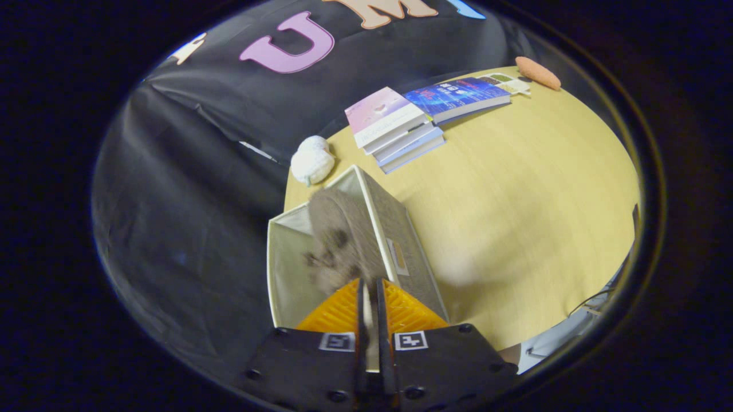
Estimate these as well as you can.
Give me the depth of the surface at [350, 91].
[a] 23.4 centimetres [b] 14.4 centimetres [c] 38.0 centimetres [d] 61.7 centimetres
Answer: d
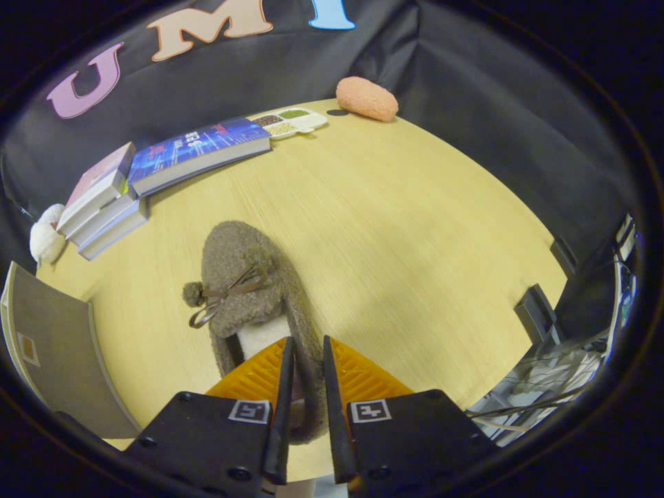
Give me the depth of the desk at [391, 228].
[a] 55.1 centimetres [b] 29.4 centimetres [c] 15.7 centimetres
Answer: b
